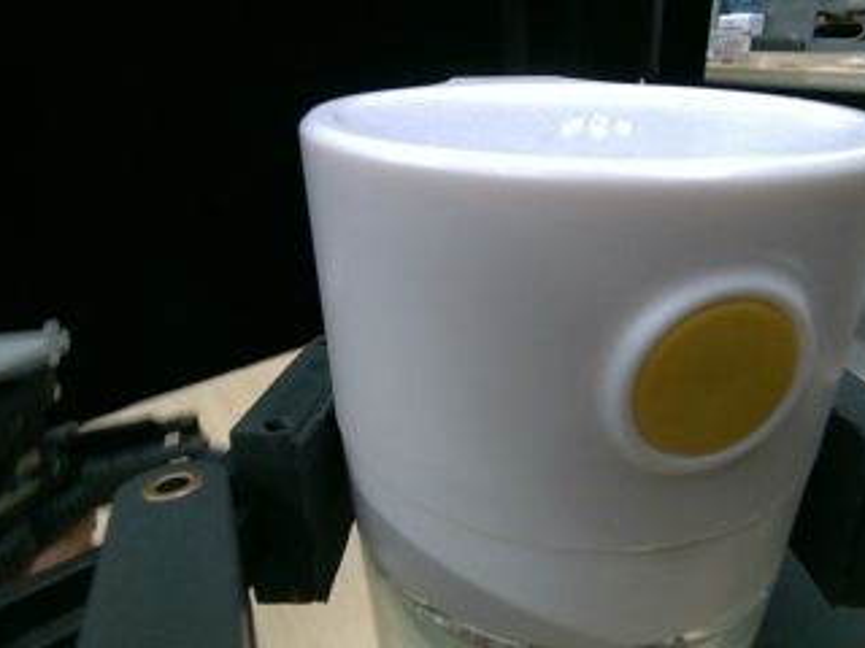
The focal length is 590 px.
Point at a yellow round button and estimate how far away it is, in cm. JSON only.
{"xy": [717, 371], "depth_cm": 5.3}
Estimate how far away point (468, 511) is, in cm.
6.3
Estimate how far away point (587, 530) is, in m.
0.061
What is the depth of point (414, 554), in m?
0.069
